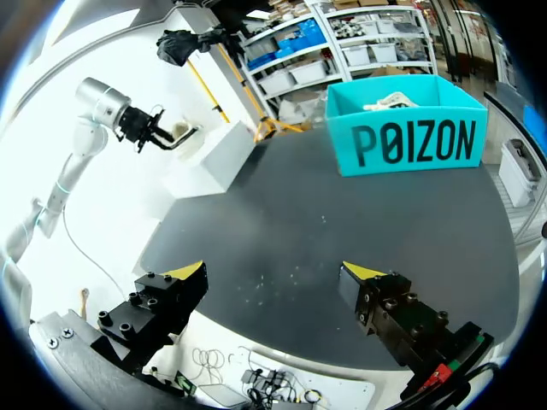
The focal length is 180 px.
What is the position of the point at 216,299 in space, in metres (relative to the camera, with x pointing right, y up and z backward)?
(-0.127, -0.212, -0.341)

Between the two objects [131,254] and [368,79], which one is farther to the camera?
[131,254]

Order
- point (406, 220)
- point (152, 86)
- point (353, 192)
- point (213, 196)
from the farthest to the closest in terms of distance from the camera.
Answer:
point (152, 86)
point (213, 196)
point (353, 192)
point (406, 220)

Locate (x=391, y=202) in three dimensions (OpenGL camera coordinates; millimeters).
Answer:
(231, 0, -307)

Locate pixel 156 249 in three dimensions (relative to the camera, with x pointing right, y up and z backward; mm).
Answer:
(-476, -191, -601)

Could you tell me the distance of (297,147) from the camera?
602 mm

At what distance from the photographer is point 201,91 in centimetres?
184.2

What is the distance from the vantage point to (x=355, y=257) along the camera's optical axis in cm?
27.7

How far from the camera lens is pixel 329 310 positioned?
23.8cm

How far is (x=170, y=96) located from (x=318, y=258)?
214.5cm

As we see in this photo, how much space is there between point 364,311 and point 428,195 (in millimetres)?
337

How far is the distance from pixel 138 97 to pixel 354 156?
1990mm

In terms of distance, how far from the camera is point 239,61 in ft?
5.722

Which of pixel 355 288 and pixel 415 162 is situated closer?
pixel 355 288

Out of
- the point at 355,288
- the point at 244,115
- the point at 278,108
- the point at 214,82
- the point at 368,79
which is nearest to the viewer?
the point at 355,288

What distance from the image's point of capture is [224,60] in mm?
1747

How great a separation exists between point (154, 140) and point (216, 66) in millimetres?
2077

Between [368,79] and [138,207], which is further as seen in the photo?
[138,207]

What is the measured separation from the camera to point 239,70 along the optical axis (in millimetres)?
1802

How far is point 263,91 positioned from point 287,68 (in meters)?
0.542

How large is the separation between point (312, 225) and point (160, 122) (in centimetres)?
187.1

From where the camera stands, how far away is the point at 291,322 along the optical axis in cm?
24.9

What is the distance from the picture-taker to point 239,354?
2.460 feet
